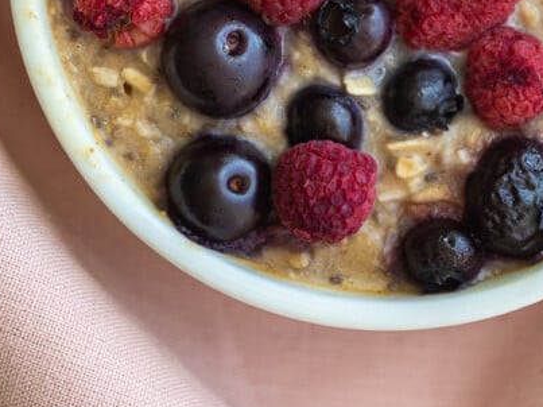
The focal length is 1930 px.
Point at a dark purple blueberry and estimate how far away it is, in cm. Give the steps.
Pixel: (220, 57)
Edge pixels: (194, 2), (247, 112)
Size in pixels = √((247 - 194)² + (112 - 2)²) = 122 px
Actual size ≈ 1.6 cm
Depth = focal length · actual size / size in pixels = 1930 · 1.6 / 122 = 25.3 cm
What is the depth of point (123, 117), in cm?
26.6
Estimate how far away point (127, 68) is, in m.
0.266
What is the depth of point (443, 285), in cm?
26.7
